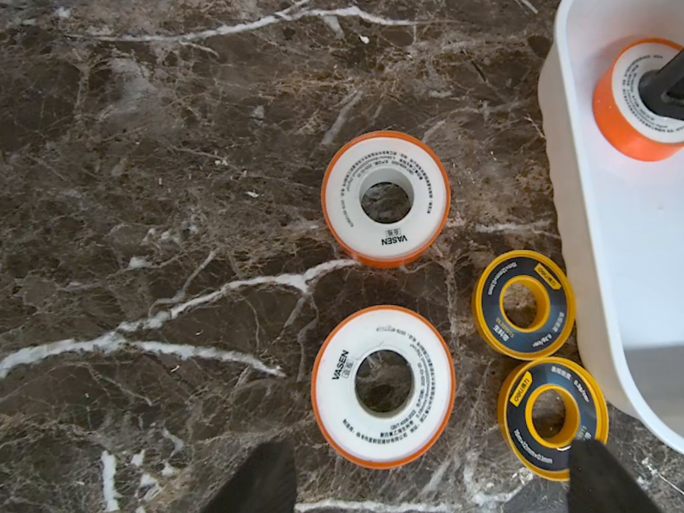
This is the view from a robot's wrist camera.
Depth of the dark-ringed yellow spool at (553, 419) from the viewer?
24.2 centimeters
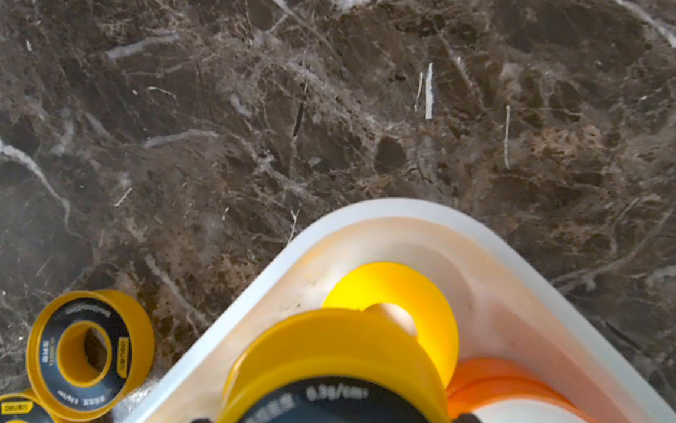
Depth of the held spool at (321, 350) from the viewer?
7.7 centimeters
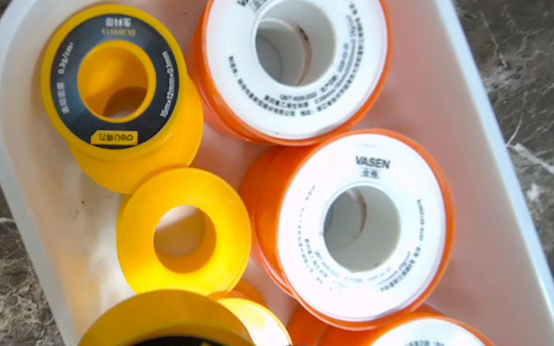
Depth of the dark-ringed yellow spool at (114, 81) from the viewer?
13.6 centimeters
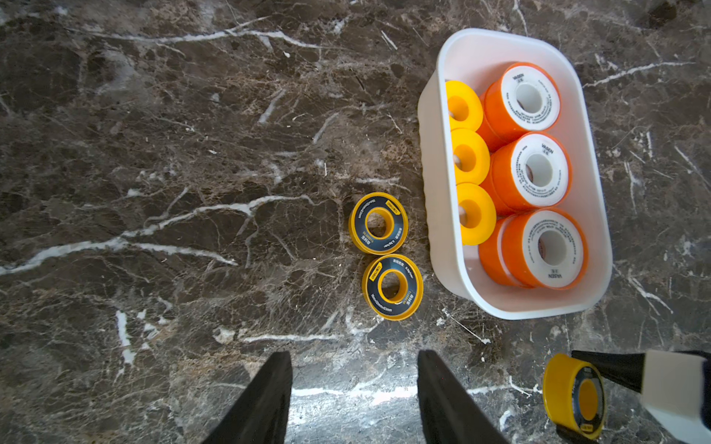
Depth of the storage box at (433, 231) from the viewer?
23.9 centimeters
